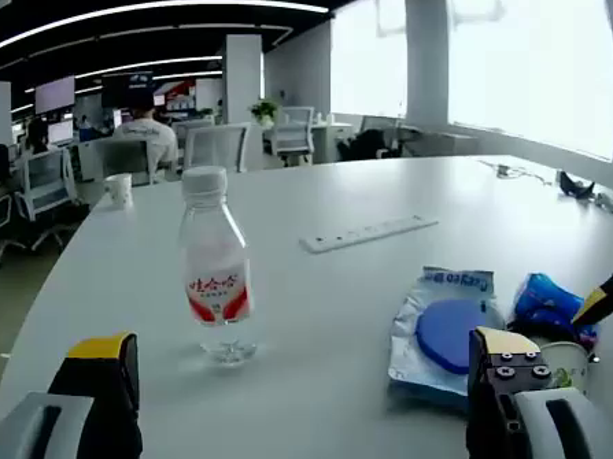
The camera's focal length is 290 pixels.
- Placing cropped thumbnails of the white paper cup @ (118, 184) and the bottle @ (213, 241) side by side in their original left-to-right order, which would be at the right end, the white paper cup or the bottle @ (213, 241)?
- the bottle
- Considering only the white strip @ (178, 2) and the white paper cup, is the white paper cup in the foreground or the background?
- the foreground
- If the white paper cup and the bottle @ (213, 241) got mixed up and traded places, where would the bottle @ (213, 241) sit relative to the white paper cup afterward, left or right?
- left
- Flicking between left and right images of a stereo camera here, which would appear to jump more: the bottle @ (213, 241) or the white paper cup?
- the bottle
- If a grayscale depth render shows close things white and distant things black, which would be whiter, the white strip or the bottle @ (213, 241)?
- the bottle
